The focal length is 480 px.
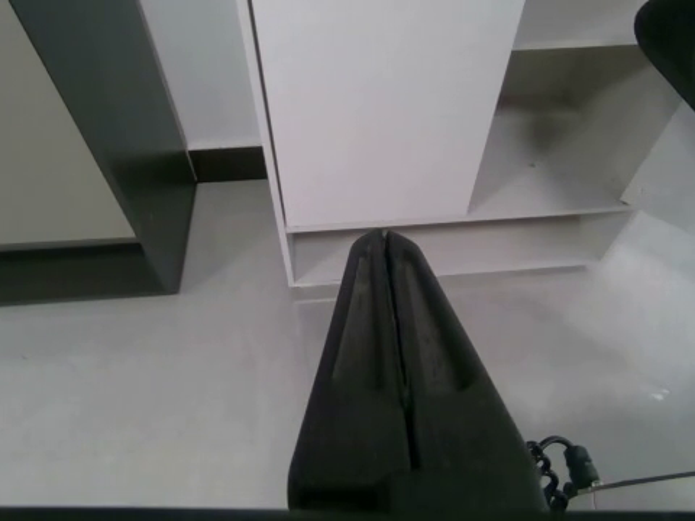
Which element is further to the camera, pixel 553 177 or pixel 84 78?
pixel 553 177

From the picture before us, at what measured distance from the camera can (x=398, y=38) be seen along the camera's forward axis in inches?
16.80

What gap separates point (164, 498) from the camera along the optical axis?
530 millimetres

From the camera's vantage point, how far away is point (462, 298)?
69.9 centimetres

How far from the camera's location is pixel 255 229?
789 millimetres

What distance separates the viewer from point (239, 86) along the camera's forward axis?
0.727m

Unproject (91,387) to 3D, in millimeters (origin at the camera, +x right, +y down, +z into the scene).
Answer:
(-336, 167, 616)

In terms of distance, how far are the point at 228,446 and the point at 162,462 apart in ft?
0.253

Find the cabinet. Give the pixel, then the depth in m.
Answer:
(384, 102), 0.475 m

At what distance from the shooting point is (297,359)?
63.8 cm

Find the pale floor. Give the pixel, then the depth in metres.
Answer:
(102, 377), 0.624 metres

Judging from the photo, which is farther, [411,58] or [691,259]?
[691,259]

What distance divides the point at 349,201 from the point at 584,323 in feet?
1.260

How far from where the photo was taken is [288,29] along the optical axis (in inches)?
16.25

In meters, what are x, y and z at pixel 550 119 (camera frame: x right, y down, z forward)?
(0.310, -0.215, 0.724)

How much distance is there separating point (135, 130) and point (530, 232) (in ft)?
1.908

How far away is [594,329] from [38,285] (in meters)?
0.806

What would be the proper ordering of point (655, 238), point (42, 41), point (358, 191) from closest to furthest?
point (42, 41)
point (358, 191)
point (655, 238)

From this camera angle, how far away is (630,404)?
60.5 centimetres
